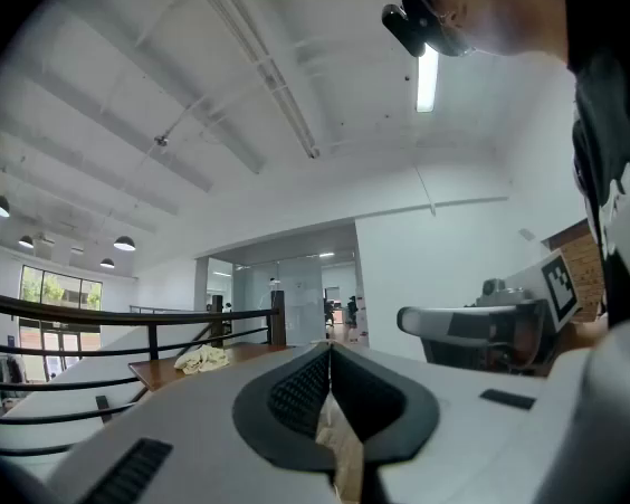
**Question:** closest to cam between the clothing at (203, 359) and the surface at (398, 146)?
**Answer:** clothing at (203, 359)

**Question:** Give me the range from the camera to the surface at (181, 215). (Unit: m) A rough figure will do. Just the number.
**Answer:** 4.1

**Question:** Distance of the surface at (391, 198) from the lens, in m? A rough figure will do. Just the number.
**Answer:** 2.2

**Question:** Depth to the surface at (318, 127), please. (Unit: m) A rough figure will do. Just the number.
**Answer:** 2.2

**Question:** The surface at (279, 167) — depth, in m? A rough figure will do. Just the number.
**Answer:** 3.1

